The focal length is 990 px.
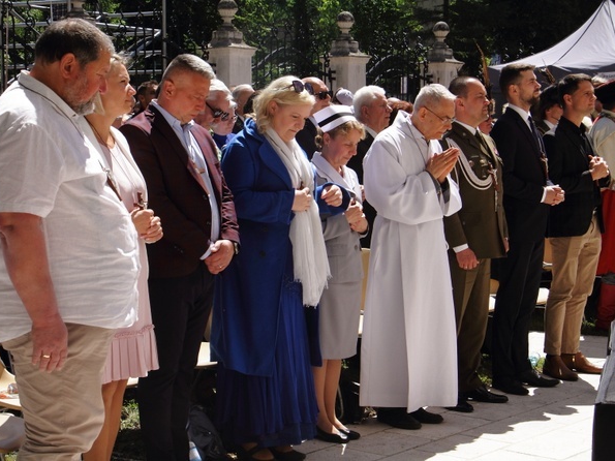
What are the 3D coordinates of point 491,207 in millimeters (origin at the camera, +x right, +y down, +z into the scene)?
(1278, -162, 6874)

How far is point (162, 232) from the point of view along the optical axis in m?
4.67

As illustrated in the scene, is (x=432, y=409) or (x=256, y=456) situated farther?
(x=432, y=409)

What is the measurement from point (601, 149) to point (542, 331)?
1890mm

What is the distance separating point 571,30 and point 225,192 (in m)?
26.9

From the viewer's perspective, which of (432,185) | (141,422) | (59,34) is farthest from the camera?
(432,185)

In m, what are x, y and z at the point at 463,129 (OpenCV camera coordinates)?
(1.09, -0.71, 6.92)

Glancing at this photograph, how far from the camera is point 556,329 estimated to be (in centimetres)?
782

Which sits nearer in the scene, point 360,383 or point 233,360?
point 233,360

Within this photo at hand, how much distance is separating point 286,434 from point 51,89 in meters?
2.62

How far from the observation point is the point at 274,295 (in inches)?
211

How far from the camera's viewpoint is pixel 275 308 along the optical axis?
17.6 feet

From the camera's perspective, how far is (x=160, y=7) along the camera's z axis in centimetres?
1775

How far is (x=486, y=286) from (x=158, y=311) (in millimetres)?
3020

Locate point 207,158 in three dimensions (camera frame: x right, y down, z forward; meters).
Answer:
(-0.51, -0.37, 5.05)

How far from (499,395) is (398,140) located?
205 cm

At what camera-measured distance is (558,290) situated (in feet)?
25.8

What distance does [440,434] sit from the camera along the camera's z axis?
6.14m

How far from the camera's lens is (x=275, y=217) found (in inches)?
209

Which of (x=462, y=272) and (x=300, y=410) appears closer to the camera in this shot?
(x=300, y=410)

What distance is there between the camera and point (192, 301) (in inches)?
189

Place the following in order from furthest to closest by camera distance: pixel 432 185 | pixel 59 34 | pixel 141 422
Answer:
pixel 432 185 > pixel 141 422 > pixel 59 34

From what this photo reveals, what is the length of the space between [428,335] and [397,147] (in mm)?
1223
